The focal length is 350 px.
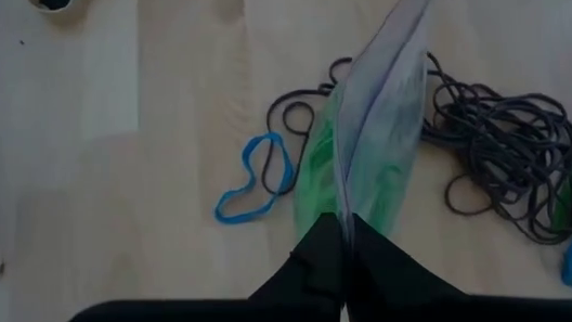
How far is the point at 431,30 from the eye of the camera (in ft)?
0.866

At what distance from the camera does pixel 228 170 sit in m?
0.246

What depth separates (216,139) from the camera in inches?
9.99

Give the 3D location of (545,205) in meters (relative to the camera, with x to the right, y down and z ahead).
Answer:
(0.169, 0.029, 0.218)

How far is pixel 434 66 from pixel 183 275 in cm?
22.9

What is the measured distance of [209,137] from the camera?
254mm

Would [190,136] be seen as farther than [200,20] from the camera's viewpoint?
No

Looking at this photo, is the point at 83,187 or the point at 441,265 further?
the point at 83,187

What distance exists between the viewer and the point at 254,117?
25.6cm

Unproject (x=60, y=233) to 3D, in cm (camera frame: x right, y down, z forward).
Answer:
(-15.4, 5.0, 24.4)

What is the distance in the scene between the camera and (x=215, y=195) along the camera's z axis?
9.54 inches

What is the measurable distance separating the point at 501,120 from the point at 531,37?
0.252 feet

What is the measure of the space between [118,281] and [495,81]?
0.296m

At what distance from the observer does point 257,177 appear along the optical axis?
0.243 metres

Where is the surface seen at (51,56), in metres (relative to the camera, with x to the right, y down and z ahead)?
(-0.184, -0.081, 0.284)

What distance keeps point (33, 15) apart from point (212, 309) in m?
0.354

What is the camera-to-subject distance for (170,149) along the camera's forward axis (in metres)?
0.254

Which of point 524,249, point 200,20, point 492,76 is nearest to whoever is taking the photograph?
point 524,249

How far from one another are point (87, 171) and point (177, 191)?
0.068 m

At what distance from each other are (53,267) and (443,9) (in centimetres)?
33.6

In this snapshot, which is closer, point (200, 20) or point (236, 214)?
point (236, 214)

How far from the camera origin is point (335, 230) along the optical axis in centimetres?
8.8

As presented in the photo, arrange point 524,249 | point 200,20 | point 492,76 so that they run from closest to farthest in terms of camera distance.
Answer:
point 524,249 < point 492,76 < point 200,20
